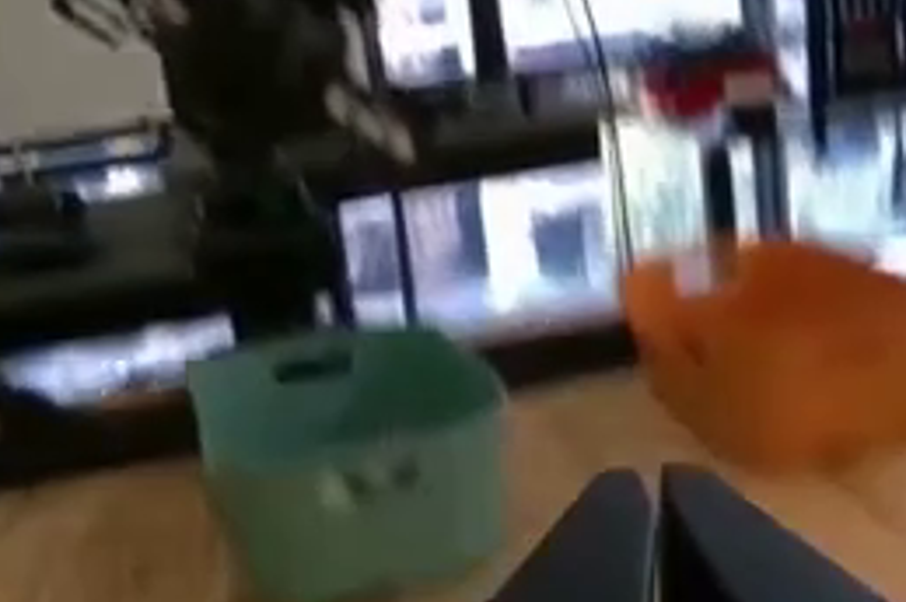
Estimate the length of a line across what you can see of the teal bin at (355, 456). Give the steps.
Physical size ≈ 13.1 cm
Edge pixels: (210, 489), (500, 437)
Apparent size = sqrt((500 - 210)^2 + (489 - 437)^2) = 295 px
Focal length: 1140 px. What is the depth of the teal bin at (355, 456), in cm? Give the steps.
Depth = focal length * physical size / apparent size = 1140 * 13.1 / 295 = 50.6 cm
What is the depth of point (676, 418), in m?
0.70
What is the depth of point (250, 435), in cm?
65.9
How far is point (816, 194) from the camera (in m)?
3.73
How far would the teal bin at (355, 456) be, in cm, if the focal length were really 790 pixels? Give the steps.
Depth = focal length * physical size / apparent size = 790 * 13.1 / 295 = 35.1 cm
